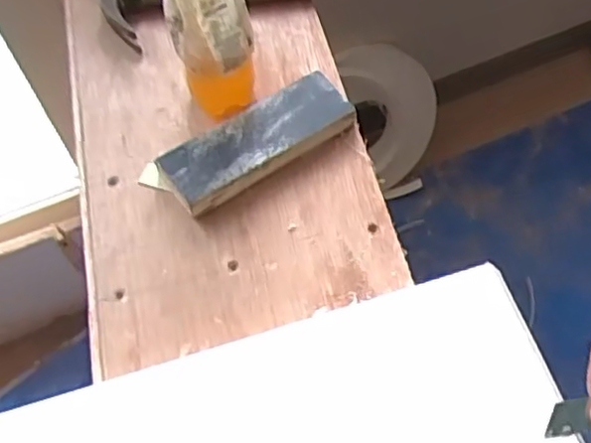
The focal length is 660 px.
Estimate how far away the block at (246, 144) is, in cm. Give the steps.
Edges: (157, 190), (338, 90)
Physical size ≈ 14.9 cm
Size in the image = √((338 − 157)² + (190 − 90)²) = 207 px
Depth = focal length × physical size / size in the image = 660 × 14.9 / 207 = 47.5 cm
